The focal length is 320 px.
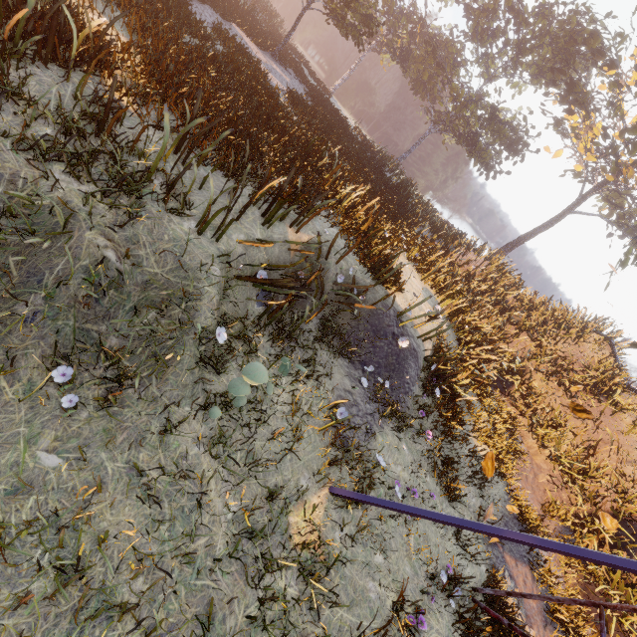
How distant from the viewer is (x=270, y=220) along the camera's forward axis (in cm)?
639

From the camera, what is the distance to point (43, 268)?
11.1ft

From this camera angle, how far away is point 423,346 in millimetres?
9164

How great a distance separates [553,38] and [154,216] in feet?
126

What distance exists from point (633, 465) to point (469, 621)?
38.1 ft

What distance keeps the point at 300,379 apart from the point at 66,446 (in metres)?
3.38

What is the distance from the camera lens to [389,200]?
16422 millimetres

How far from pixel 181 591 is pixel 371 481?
3.42m

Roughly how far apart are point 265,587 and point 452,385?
7.71m

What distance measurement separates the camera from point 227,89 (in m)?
9.55

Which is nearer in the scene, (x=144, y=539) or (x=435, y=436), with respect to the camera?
(x=144, y=539)

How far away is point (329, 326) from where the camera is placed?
8094 mm

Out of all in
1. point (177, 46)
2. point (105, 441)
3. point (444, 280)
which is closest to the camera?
point (105, 441)

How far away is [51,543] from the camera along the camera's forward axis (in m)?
2.75

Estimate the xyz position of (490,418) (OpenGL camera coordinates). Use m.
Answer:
(5.91, -3.44, -10.97)

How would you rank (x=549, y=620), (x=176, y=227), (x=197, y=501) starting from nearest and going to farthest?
(x=197, y=501) → (x=176, y=227) → (x=549, y=620)

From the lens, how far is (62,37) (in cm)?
459

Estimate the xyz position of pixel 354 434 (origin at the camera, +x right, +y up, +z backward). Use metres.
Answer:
(0.69, -2.19, -6.02)

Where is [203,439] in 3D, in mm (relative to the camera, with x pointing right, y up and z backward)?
(-1510, -1588, -4184)

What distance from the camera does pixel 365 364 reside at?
8.05m

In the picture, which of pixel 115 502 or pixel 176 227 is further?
pixel 176 227

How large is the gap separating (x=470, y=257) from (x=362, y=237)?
42.4 feet

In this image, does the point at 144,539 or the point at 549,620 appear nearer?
the point at 144,539
